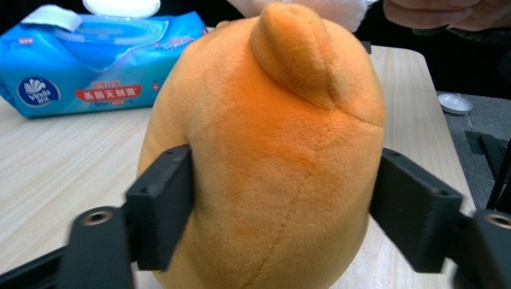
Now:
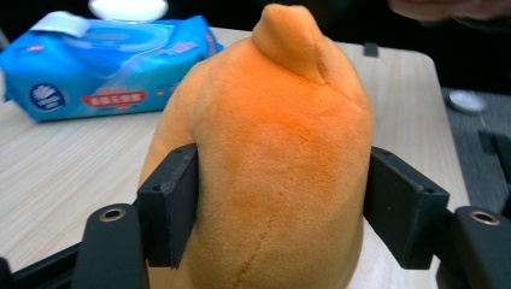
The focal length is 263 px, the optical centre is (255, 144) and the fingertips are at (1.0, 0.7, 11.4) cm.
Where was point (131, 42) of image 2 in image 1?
[126, 36]
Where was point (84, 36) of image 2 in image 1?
[77, 30]
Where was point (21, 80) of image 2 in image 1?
[10, 73]
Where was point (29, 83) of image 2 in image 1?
[19, 77]
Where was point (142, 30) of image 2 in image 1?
[136, 26]
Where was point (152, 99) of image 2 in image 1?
[147, 93]
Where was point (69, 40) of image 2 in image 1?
[61, 33]
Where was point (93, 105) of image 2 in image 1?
[86, 100]
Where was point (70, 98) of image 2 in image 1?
[62, 92]
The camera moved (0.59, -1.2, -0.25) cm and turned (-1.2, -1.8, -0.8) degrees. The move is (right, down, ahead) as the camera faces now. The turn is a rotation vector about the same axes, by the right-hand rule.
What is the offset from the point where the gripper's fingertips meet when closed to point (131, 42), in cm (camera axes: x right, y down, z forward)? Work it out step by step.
Same point in image 1: (126, 36)
Lens distortion: small
With the camera's turn undone = (126, 36) rotated by (1.2, 1.8, 0.8) degrees = (137, 29)
Shift in y = 29 − 42 = -13 px
Pixels from centre = 29 − 144 = -115 px
Depth = (focal length × move down − pixels from centre × move ahead) ÷ shift = (263 × (-1.2) − (-115) × (-0.25)) ÷ (-13) = (-315.6 − 28.75) ÷ (-13) = -344.35 ÷ (-13) = 26.5 cm
Right of the camera ≈ -12.6 cm
Down from the camera ≈ -10.4 cm
Offset = (right, down, depth) − fingertips = (-12.6, -10.4, 26.5) − (1.0, 0.7, 11.4) = (-13.6, -11.1, 15.1) cm
Would closing now pinch that exact spot? no
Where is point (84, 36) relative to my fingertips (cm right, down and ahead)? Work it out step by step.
Same point in image 1: (77, 30)
Lens distortion: small
With the camera's turn undone = (77, 30) rotated by (1.2, 1.8, 0.8) degrees = (89, 23)
Shift in y = 23 − 36 = -13 px
Pixels from centre = 23 − 144 = -121 px
Depth = (focal length × move down − pixels from centre × move ahead) ÷ shift = (263 × (-1.2) − (-121) × (-0.25)) ÷ (-13) = (-315.6 − 30.25) ÷ (-13) = -345.85 ÷ (-13) = 26.6 cm
Right of the camera ≈ -17.5 cm
Down from the camera ≈ -11.1 cm
Offset = (right, down, depth) − fingertips = (-17.5, -11.1, 26.6) − (1.0, 0.7, 11.4) = (-18.5, -11.8, 15.2) cm
Would closing now pinch that exact spot? no
